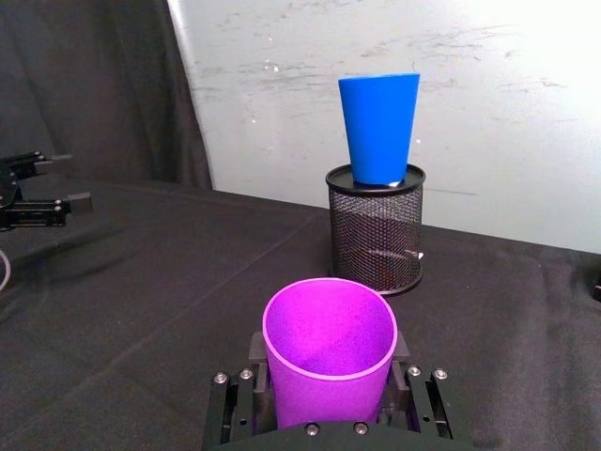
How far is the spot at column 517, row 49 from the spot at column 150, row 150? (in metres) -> 0.803 metres
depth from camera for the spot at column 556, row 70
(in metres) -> 0.531 metres
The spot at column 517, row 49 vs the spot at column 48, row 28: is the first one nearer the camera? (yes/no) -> yes
